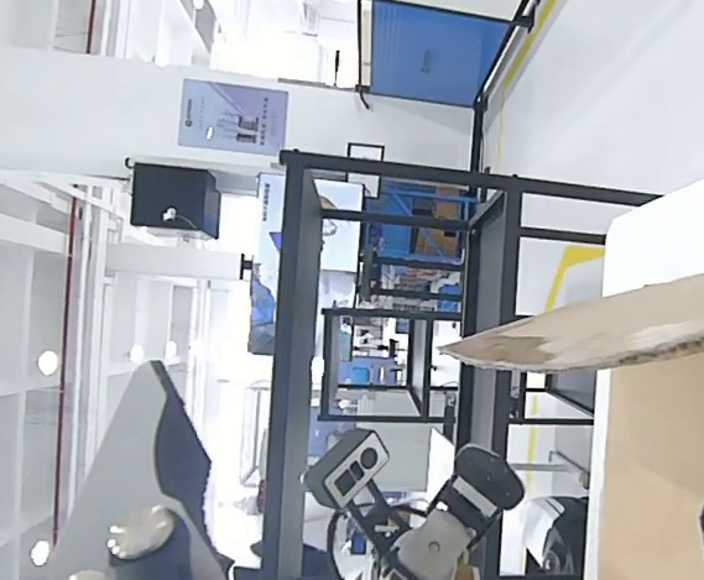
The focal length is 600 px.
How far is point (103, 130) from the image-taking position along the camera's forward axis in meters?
3.912

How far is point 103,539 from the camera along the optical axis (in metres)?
0.090

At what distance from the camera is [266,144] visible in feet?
12.911

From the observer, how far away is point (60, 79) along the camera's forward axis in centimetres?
389.9

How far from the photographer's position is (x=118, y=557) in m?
0.082

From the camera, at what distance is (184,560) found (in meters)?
0.081

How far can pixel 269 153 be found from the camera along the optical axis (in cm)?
392.7

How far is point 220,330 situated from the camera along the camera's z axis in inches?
218.94

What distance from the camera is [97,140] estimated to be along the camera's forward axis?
153.92 inches
